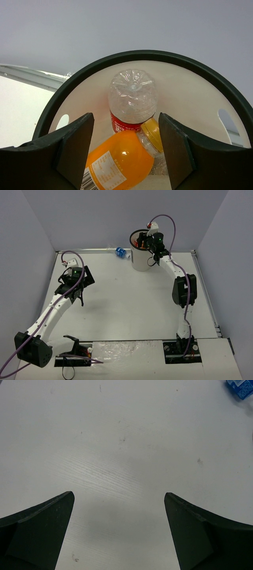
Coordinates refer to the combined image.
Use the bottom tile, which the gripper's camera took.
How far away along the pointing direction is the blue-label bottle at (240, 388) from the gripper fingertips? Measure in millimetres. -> About 326 millimetres.
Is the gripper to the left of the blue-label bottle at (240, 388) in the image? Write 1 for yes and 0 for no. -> 1
